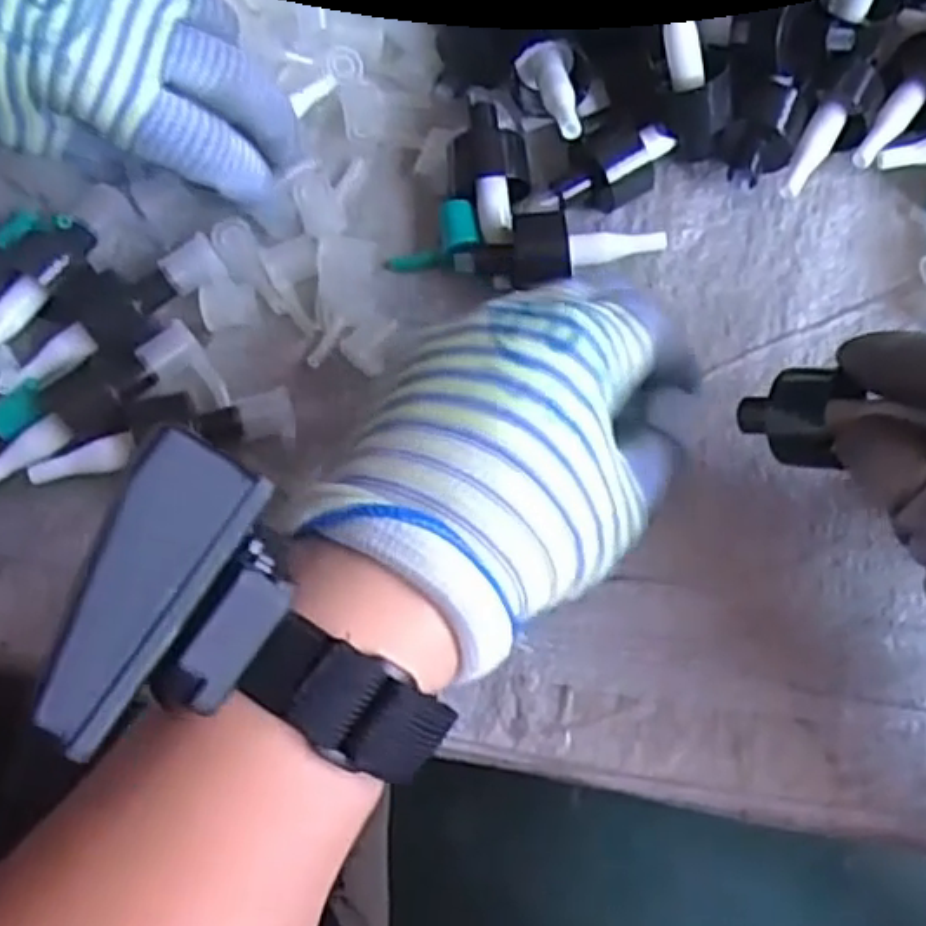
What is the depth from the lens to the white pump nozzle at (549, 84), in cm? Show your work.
Opposite edges: (548, 40), (564, 139)
Actual size across the view: about 3.7 cm
Size in the image = sqrt((564 - 548)^2 + (139 - 40)^2) = 100 px
Focal length: about 990 px
Distance = focal length * actual size / size in the image = 990 * 3.7 / 100 = 36.6 cm
